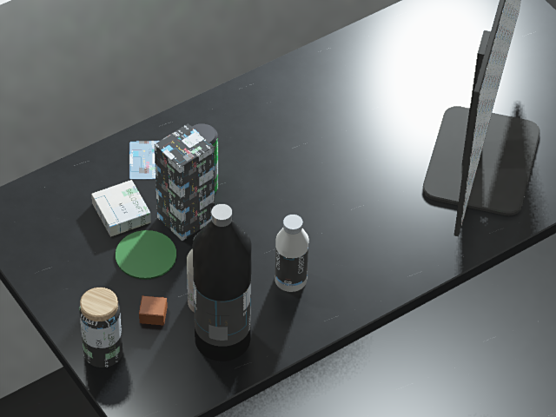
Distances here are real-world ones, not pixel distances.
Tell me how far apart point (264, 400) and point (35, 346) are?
494 millimetres

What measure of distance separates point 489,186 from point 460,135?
0.123 meters

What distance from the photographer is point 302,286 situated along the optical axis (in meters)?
3.097

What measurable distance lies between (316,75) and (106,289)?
69.1 cm

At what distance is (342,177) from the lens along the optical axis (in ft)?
10.676

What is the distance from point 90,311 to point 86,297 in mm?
28

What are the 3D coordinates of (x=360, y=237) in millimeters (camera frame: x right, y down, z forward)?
(137, 48, 3170)

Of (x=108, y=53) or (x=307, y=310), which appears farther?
(x=108, y=53)

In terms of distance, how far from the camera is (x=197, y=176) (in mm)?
3070

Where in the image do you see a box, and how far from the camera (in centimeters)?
[184,181], 305.1 centimeters

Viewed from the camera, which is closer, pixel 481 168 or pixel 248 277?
pixel 248 277

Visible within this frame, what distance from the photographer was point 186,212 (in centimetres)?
311.2

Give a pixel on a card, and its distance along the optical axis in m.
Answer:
(142, 160), 3.270 m

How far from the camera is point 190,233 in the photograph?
3.161 metres

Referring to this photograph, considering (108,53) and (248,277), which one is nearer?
(248,277)

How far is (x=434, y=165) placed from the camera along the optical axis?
10.703ft

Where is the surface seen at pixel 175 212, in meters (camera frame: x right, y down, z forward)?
(-0.167, 0.006, 3.121)

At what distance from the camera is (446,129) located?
331.7 cm

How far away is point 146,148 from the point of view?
3.287 metres
